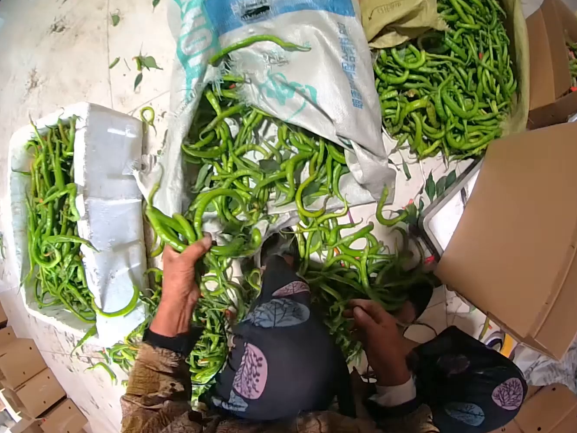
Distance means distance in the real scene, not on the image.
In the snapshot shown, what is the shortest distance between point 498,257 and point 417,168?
33.3cm

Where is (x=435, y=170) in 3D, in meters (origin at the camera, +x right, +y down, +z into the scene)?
(0.383, -0.116, 0.609)

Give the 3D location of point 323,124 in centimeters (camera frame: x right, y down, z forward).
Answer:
(7.0, -18.3, 50.7)

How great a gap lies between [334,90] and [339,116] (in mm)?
49

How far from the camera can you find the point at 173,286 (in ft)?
1.210

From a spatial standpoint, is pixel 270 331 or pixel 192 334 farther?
pixel 192 334

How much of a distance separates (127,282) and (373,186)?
644 millimetres

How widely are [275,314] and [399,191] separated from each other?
1.663 feet

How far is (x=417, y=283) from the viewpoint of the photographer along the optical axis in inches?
24.24

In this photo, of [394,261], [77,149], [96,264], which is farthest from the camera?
[394,261]

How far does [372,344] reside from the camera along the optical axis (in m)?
0.371

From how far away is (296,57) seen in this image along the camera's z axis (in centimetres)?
48.6

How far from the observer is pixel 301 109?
51.6cm

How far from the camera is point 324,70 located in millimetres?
437

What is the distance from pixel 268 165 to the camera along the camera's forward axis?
631 millimetres

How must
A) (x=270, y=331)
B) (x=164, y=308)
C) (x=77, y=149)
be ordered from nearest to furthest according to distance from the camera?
(x=270, y=331) → (x=164, y=308) → (x=77, y=149)

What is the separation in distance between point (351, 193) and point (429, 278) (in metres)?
0.311

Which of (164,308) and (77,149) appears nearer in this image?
(164,308)

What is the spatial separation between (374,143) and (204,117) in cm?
39.7

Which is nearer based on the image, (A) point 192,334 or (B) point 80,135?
(B) point 80,135

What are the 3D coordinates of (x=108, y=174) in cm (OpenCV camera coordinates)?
(-43.0, -10.0, 52.9)

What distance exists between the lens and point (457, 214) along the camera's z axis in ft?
1.713

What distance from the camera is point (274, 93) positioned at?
535mm
